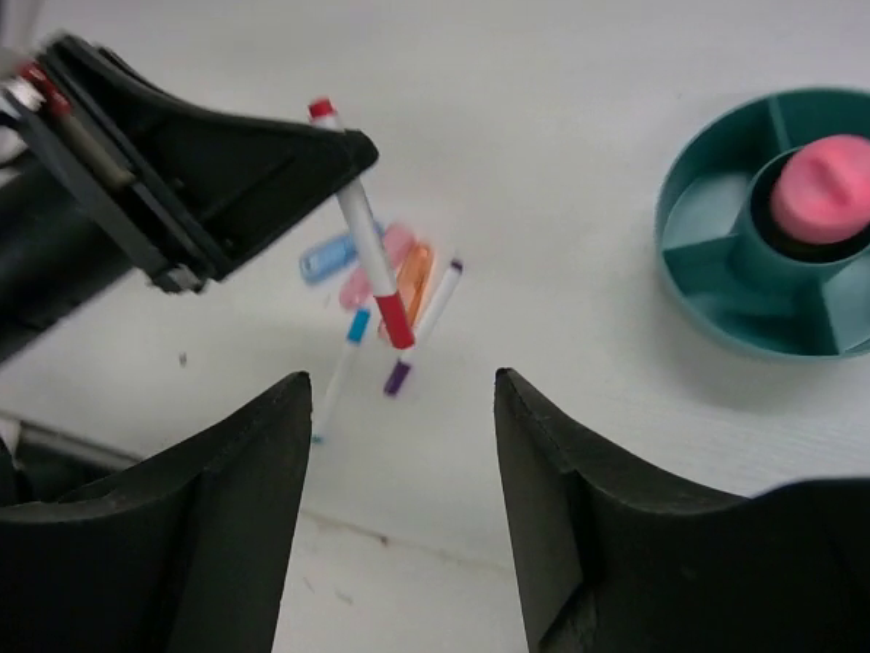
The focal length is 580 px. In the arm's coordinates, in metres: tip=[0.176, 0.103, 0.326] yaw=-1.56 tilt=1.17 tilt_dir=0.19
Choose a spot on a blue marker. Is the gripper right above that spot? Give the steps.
Blue marker: pixel (330, 255)
Going straight down, the gripper lands at: (584, 431)
Offset right in the picture ≈ -0.202 m
Offset up in the picture ≈ 0.157 m
Picture right, in the arm's axes = (cos(yaw), sin(yaw)) = (cos(-1.56), sin(-1.56)) = (0.011, -1.000)
Picture up, in the arm's axes = (-sin(yaw), cos(yaw)) = (1.000, 0.011)
Move = offset right × picture right + offset up × picture up = -0.202 × (0.011, -1.000) + 0.157 × (1.000, 0.011) = (0.155, 0.204) m
Target = tip + move = (0.176, 0.103) + (0.155, 0.204) = (0.331, 0.307) m
Length of the move = √(0.155² + 0.204²) = 0.256 m
Lined up (within 0.02 m)? 0.256 ≥ 0.02, so no
